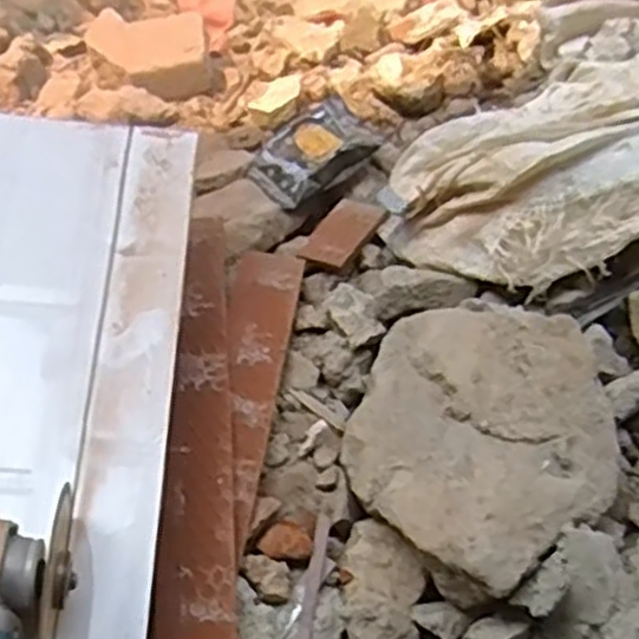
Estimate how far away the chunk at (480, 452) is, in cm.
55.3
